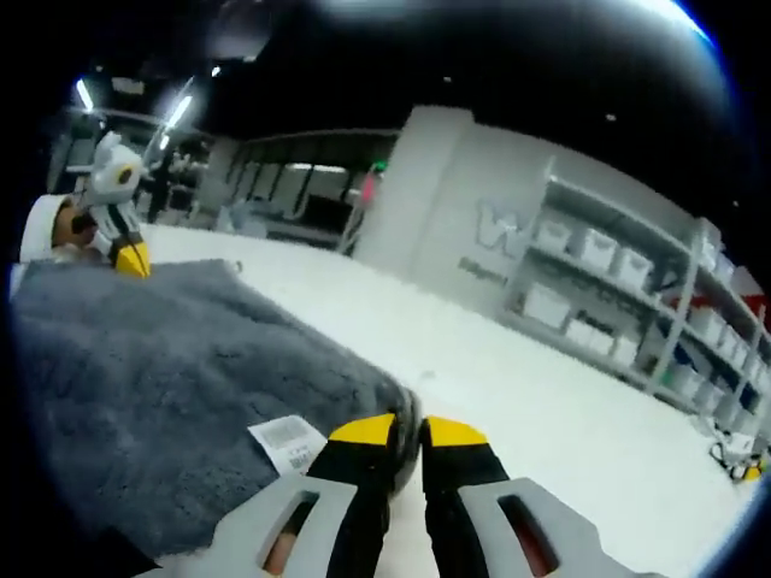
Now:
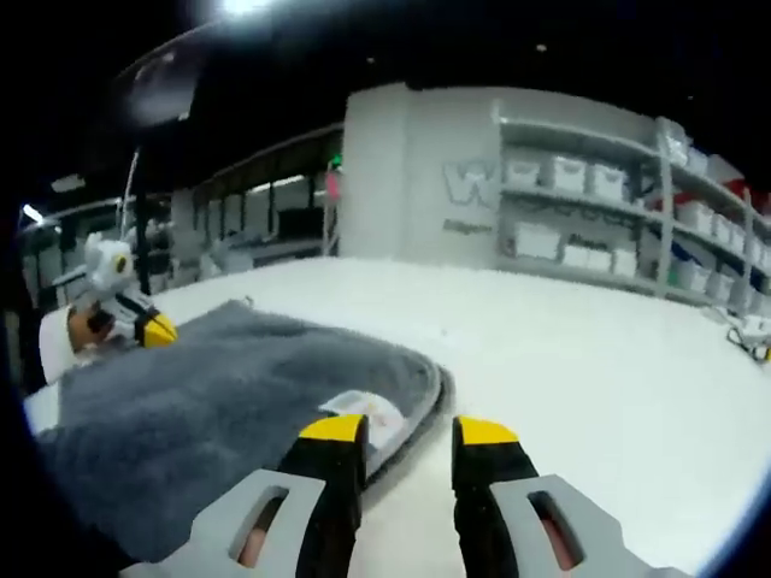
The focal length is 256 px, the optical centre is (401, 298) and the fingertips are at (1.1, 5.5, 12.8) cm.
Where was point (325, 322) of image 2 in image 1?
[306, 319]
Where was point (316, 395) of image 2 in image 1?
[253, 409]
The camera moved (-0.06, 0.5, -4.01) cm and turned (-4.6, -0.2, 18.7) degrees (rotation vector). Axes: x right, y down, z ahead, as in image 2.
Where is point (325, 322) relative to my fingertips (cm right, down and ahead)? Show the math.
In image 1: (306, 319)
Lens distortion: small
Corrected for the turn = (306, 319) rotated by (4.6, 0.2, -18.7) degrees = (316, 328)
Parallax in x = 316 - 325 = -9 px, too small to triangulate
Depth ~ 35.1 cm
Right of the camera ~ -10.7 cm
Down from the camera ~ 3.4 cm
Offset = (right, down, depth) - fingertips = (-10.7, 3.4, 35.1) - (1.1, 5.5, 12.8) = (-11.8, -2.1, 22.3) cm
Between the fingers? no
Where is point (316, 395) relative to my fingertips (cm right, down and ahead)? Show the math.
In image 1: (253, 409)
Lens distortion: too large to triangulate
Depth ~ 17.5 cm
Right of the camera ~ -6.4 cm
Down from the camera ~ 7.3 cm
Offset = (right, down, depth) - fingertips = (-6.4, 7.3, 17.5) - (1.1, 5.5, 12.8) = (-7.5, 1.8, 4.7) cm
Between the fingers? no
